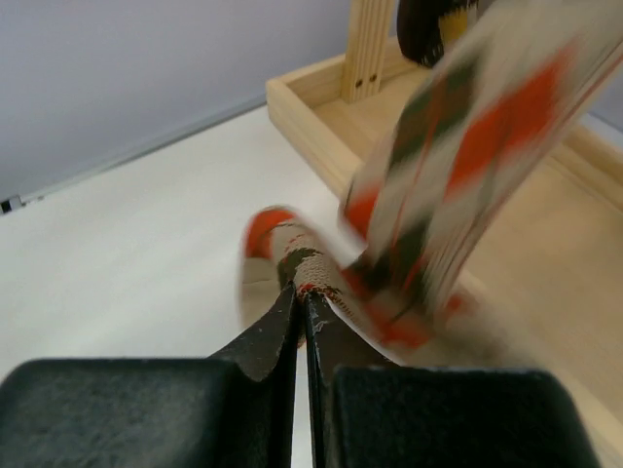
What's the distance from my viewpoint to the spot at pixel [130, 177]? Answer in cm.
About 39.8 centimetres from the camera.
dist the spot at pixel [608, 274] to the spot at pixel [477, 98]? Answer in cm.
I'd say 29.7 centimetres.
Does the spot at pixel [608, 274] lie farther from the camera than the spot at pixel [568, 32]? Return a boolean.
True
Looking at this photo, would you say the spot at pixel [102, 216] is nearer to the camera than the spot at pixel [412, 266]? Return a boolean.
False
